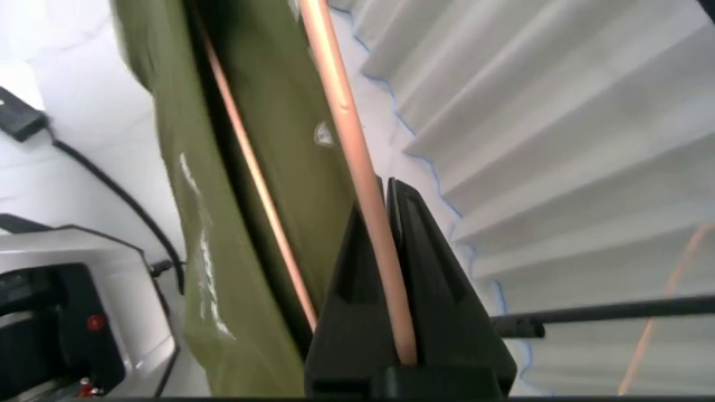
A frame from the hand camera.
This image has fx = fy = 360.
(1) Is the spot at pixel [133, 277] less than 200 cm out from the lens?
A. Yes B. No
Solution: A. Yes
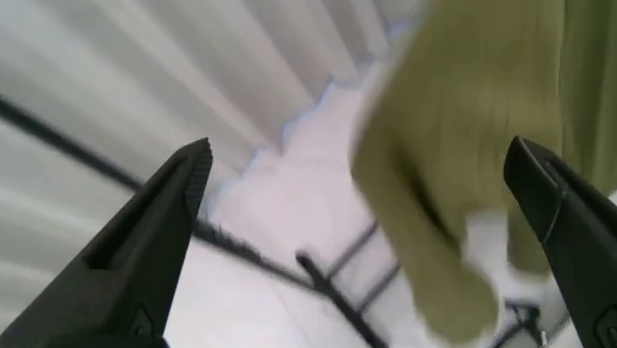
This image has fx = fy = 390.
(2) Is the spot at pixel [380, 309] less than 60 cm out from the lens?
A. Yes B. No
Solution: B. No
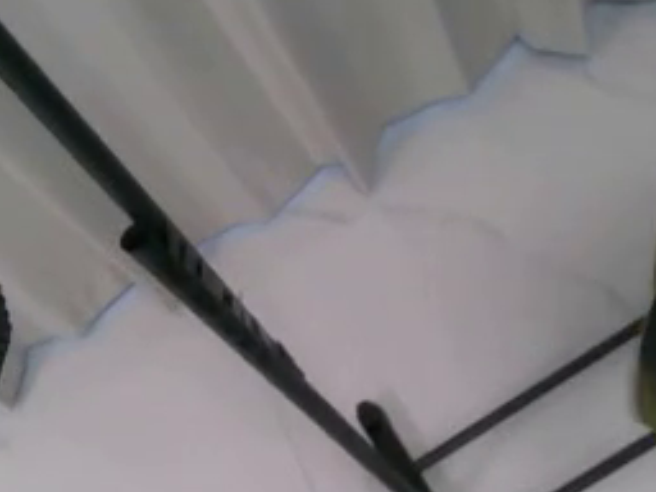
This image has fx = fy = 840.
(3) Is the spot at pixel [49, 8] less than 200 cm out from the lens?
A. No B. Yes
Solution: B. Yes
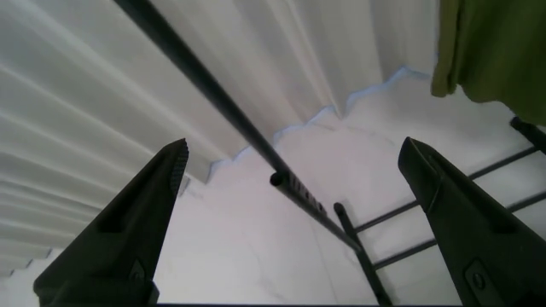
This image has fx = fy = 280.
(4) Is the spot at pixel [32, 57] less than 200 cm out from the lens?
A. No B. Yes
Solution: B. Yes
